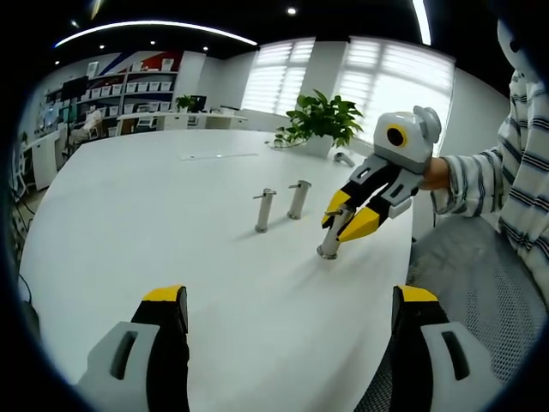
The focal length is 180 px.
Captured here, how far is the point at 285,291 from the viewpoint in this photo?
7.09 inches

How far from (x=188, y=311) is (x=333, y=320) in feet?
0.463

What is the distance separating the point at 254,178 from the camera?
0.430 metres

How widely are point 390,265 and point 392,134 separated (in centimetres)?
20.6

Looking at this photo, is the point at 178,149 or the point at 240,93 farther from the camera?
the point at 240,93

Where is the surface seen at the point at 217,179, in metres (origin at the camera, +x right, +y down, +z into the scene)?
(-0.153, -0.065, 0.378)

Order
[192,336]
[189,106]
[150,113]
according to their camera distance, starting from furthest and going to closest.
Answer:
[189,106] > [150,113] > [192,336]

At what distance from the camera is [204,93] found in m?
4.156

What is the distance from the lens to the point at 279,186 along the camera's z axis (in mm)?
427

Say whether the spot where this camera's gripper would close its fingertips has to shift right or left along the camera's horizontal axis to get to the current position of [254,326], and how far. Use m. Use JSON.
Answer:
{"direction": "left", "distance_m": 0.032}

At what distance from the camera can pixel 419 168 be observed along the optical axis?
171 millimetres

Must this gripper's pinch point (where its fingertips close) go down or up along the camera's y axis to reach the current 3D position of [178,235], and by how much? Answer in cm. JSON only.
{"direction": "up", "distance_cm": 2.4}

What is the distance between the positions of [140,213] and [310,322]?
27.6 cm

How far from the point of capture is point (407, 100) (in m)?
1.750

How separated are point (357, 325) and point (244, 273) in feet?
0.446

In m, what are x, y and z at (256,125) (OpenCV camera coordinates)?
(-0.636, -1.779, 3.559)

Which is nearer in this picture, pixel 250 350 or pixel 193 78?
pixel 250 350

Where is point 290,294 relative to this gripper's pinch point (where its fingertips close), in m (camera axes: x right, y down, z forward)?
(0.000, 0.032, 0.062)

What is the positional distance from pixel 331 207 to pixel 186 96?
3.516 meters

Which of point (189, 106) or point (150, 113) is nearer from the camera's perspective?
point (150, 113)

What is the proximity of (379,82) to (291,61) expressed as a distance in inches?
74.04

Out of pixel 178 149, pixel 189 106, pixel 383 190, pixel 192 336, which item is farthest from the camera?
pixel 189 106

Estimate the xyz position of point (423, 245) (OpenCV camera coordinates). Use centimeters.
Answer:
(29.4, 7.7, 30.6)

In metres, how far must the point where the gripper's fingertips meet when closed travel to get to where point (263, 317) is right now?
0.058

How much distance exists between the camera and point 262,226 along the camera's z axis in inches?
10.07

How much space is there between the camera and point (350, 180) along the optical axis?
21.7 centimetres

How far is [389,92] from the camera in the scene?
1.872 m
